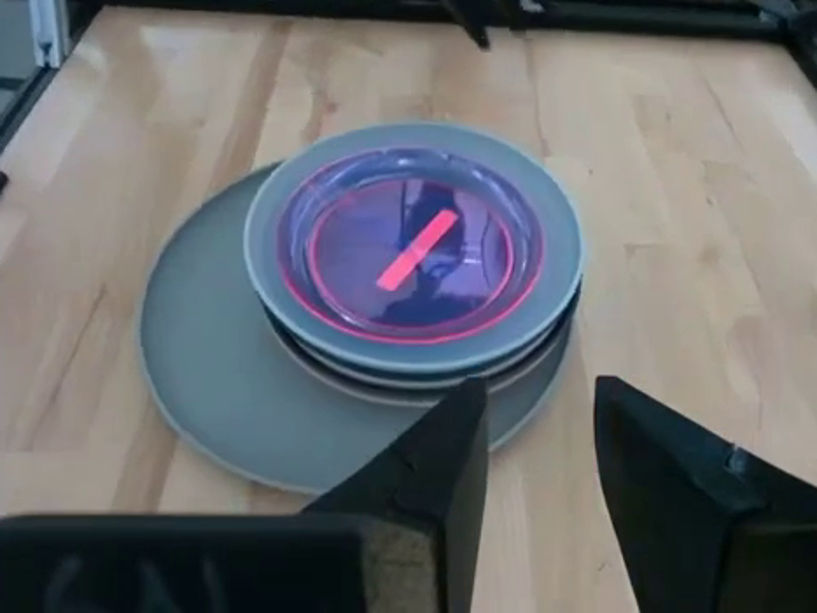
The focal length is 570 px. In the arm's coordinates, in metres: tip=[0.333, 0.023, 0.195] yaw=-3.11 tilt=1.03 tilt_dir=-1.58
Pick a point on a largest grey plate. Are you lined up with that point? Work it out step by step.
Largest grey plate: at (202, 377)
Spot straight below the gripper: (473, 603)
Offset right in the picture ~ -0.151 m
Offset up in the picture ~ 0.105 m
Picture right, in the arm's axes = (cos(yaw), sin(yaw)) = (cos(-3.11), sin(-3.11)) = (-1.000, -0.032)
Picture up, in the arm's axes = (-sin(yaw), cos(yaw)) = (0.032, -1.000)
Move = offset right * picture right + offset up * picture up = -0.151 * (-1.000, -0.032) + 0.105 * (0.032, -1.000) = (0.154, -0.100) m
Goal = tip + move = (0.333, 0.023) + (0.154, -0.100) = (0.487, -0.077) m
Length of the move = sqrt(0.154**2 + (-0.100)**2) = 0.184 m
Lined up (within 0.02 m)? 0.184 >= 0.02, so no
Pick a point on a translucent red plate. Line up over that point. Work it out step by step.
Translucent red plate: at (411, 246)
Spot straight below the gripper: (473, 603)
Offset right in the picture ~ -0.042 m
Offset up in the picture ~ 0.179 m
Picture right, in the arm's axes = (cos(yaw), sin(yaw)) = (cos(-3.11), sin(-3.11)) = (-1.000, -0.032)
Picture up, in the arm's axes = (-sin(yaw), cos(yaw)) = (0.032, -1.000)
Move = offset right * picture right + offset up * picture up = -0.042 * (-1.000, -0.032) + 0.179 * (0.032, -1.000) = (0.048, -0.178) m
Goal = tip + move = (0.333, 0.023) + (0.048, -0.178) = (0.381, -0.155) m
Length of the move = sqrt(0.048**2 + (-0.178)**2) = 0.184 m
Lined up to begin with (within 0.02 m)? 0.184 >= 0.02, so no
